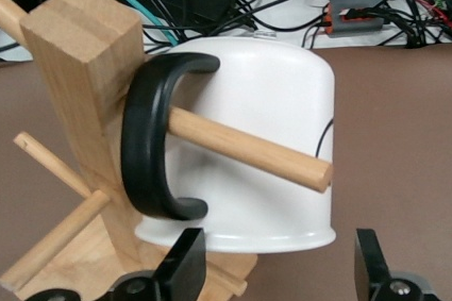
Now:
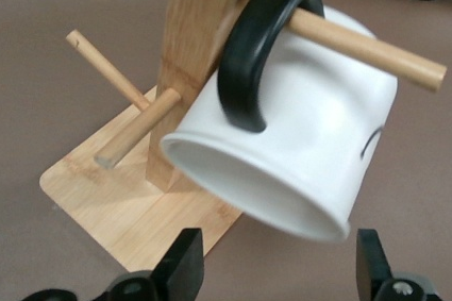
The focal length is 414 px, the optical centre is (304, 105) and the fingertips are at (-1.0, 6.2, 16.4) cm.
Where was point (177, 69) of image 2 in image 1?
[94, 172]
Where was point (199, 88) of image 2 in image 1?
[119, 189]
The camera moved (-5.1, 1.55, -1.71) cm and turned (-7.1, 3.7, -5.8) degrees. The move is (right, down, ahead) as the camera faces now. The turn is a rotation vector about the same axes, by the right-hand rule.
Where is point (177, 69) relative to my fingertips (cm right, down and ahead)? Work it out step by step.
Same point in image 1: (94, 172)
Lens distortion: small
Corrected for the turn = (94, 172) rotated by (7.1, -3.7, 5.8) degrees = (58, 98)
Disparity in x = 58 - 177 = -119 px
Pixels from centre = 58 - 304 = -246 px
Depth = (focal length × move right - pixels from centre × move ahead) / disparity = (414 × (-5.1) - (-246) × (-1.71)) / (-119) = (-2111.4 - 420.66) / (-119) = -2532.06 / (-119) = 21.3 cm
Right of the camera = (x - centre x) × depth / focal length = (177 - 304) × 21.3 / 414 = -6.5 cm
Down from the camera = (y - centre y) × depth / focal length = (69 - 105) × 21.3 / 414 = -1.9 cm
From the fingertips = (right, down, depth) - fingertips = (-6.5, -1.9, 21.3) - (-1.0, 6.2, 16.4) = (-5.5, -8.1, 4.9) cm
Would the fingertips close on that exact spot? no
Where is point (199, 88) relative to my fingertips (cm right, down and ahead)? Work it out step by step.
Same point in image 1: (119, 189)
Lens distortion: small
Corrected for the turn = (119, 189) rotated by (7.1, -3.7, 5.8) degrees = (84, 118)
Disparity in x = 84 - 199 = -115 px
Pixels from centre = 84 - 304 = -220 px
Depth = (focal length × move right - pixels from centre × move ahead) / disparity = (414 × (-5.1) - (-220) × (-1.71)) / (-115) = (-2111.4 - 376.2) / (-115) = -2487.6 / (-115) = 21.6 cm
Right of the camera = (x - centre x) × depth / focal length = (199 - 304) × 21.6 / 414 = -5.5 cm
Down from the camera = (y - centre y) × depth / focal length = (88 - 105) × 21.6 / 414 = -0.9 cm
From the fingertips = (right, down, depth) - fingertips = (-5.5, -0.9, 21.6) - (-1.0, 6.2, 16.4) = (-4.5, -7.1, 5.2) cm
Would the fingertips close on that exact spot? no
